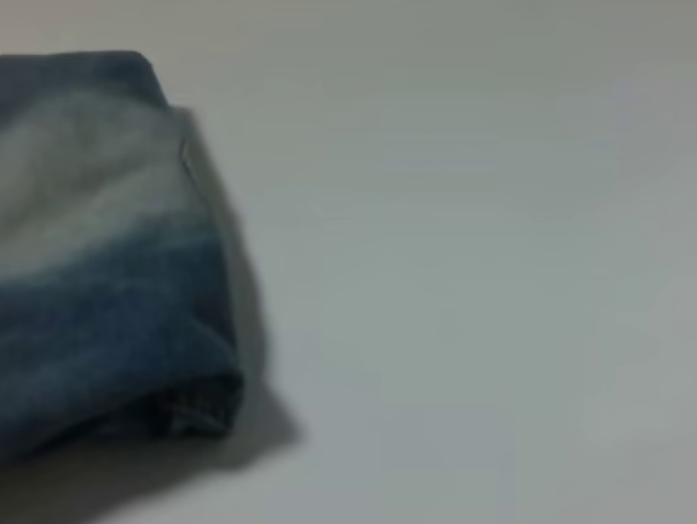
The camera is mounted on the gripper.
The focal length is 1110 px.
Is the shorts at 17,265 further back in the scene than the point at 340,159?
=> no
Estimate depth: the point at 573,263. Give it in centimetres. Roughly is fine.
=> 51 centimetres from the camera.
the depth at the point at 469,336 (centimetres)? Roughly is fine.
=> Maybe 48 centimetres.
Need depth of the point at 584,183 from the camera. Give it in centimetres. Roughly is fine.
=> 54 centimetres, roughly.
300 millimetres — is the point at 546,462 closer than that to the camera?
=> no
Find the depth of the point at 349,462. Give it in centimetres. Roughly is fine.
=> I'd estimate 43 centimetres.
